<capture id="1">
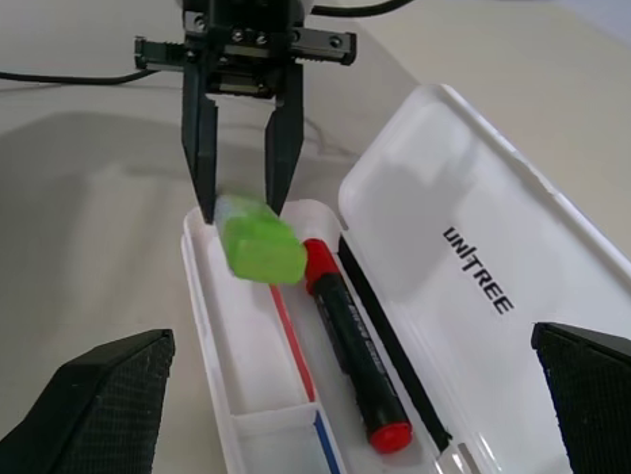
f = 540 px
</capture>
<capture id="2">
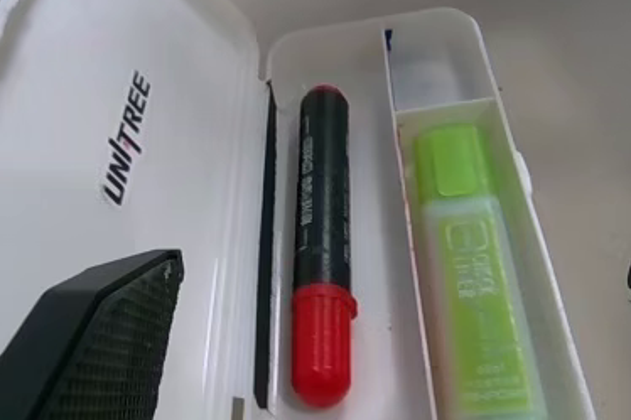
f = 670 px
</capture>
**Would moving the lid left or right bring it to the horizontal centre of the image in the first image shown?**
left

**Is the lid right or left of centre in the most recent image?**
left

